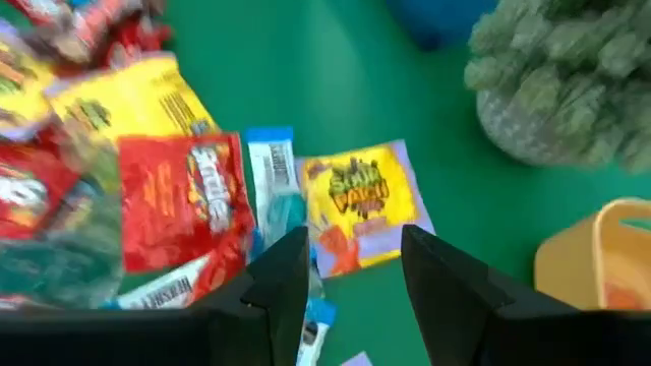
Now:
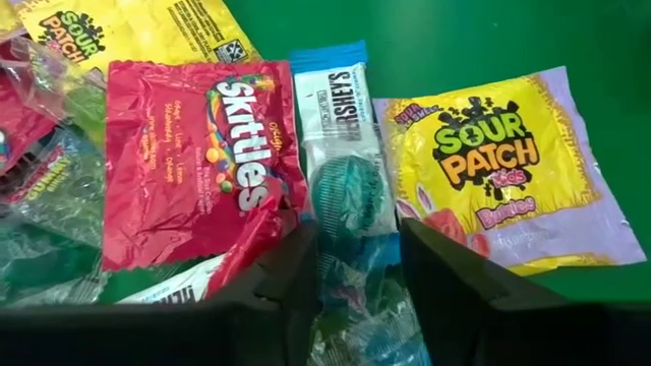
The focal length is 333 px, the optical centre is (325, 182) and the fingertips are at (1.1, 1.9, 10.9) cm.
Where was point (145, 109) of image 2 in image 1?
[146, 167]
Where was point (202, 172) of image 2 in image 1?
[186, 208]
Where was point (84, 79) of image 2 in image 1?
[98, 146]
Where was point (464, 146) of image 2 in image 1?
[346, 187]
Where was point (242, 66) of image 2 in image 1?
[208, 140]
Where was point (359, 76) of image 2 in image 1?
[288, 146]
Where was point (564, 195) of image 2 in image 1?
[402, 214]
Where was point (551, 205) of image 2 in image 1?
[395, 220]
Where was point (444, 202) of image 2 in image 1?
[334, 221]
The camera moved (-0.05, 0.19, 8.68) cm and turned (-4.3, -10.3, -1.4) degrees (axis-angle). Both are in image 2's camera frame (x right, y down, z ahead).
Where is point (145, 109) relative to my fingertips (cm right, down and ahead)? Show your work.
Match in image 1: (146, 167)
Lens distortion: small
Without the rotation = (146, 167) rotated by (4.3, 10.3, 1.4) degrees = (217, 140)
Shift in x = 217 - 145 = 72 px
Pixels from centre = 217 - 325 = -108 px
Depth = (focal length * move right - pixels from centre * move ahead) / shift = (333 * (-0.05) - (-108) * 8.68) / 72 = (-16.65 - (-937.44)) / 72 = 920.79 / 72 = 12.8 cm
Right of the camera = (x - centre x) * depth / focal length = (145 - 325) * 12.8 / 333 = -6.9 cm
Down from the camera = (y - centre y) * depth / focal length = (109 - 182) * 12.8 / 333 = -2.8 cm
Offset = (right, down, depth) - fingertips = (-6.9, -2.8, 12.8) - (1.1, 1.9, 10.9) = (-8.0, -4.7, 1.9) cm
Would the fingertips close on that exact spot? no
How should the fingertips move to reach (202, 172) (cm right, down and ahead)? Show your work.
Match in image 1: (186, 208)
Lens distortion: small
Without the rotation = (186, 208) rotated by (4.3, 10.3, 1.4) degrees = (252, 180)
Shift in x = 252 - 202 = 50 px
Pixels from centre = 252 - 325 = -73 px
Depth = (focal length * move right - pixels from centre * move ahead) / shift = (333 * (-0.05) - (-73) * 8.68) / 50 = (-16.65 - (-633.64)) / 50 = 616.99 / 50 = 12.3 cm
Right of the camera = (x - centre x) * depth / focal length = (202 - 325) * 12.3 / 333 = -4.5 cm
Down from the camera = (y - centre y) * depth / focal length = (172 - 182) * 12.3 / 333 = -0.4 cm
Offset = (right, down, depth) - fingertips = (-4.5, -0.4, 12.3) - (1.1, 1.9, 10.9) = (-5.6, -2.3, 1.4) cm
Would the fingertips close on that exact spot? no
